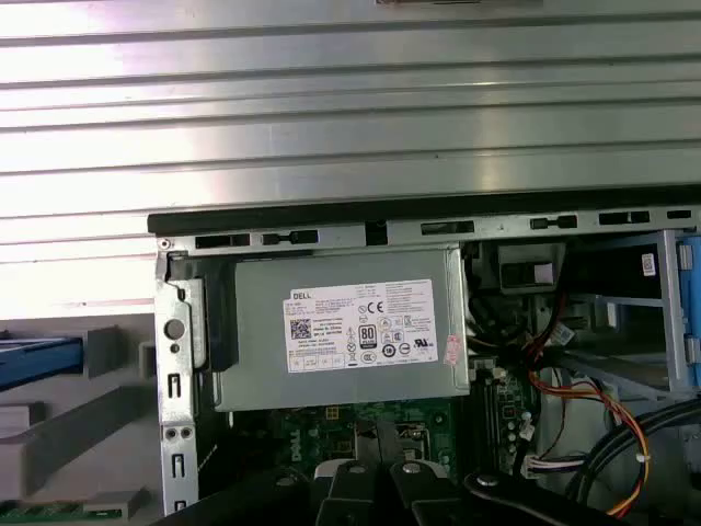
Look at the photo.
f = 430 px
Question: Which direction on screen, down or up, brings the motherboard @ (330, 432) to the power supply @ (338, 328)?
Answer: up

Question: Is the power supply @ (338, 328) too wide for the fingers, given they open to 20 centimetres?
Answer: no

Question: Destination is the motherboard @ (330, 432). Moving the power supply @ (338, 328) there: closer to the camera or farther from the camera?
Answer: farther

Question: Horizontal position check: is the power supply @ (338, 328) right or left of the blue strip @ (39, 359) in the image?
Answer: right

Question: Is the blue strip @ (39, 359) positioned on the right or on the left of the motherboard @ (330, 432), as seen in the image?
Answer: left

